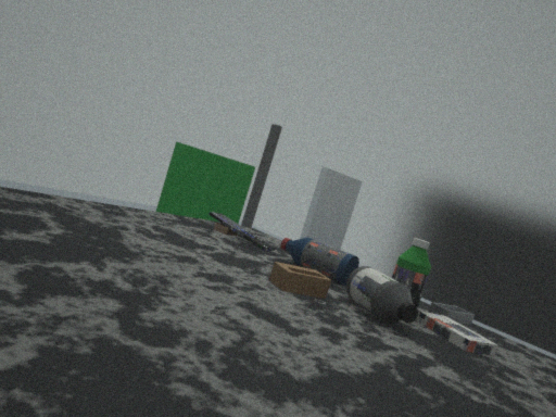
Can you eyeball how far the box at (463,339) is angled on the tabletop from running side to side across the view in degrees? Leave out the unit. 67
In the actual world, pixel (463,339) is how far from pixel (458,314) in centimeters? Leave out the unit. 20.9
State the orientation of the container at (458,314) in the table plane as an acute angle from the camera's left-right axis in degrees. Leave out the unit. 31
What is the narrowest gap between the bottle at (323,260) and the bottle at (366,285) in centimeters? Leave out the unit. 8.7
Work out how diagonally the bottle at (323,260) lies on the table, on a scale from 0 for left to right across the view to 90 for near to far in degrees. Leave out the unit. 36
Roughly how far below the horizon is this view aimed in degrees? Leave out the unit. 4
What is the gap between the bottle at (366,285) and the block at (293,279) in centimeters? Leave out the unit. 4.7
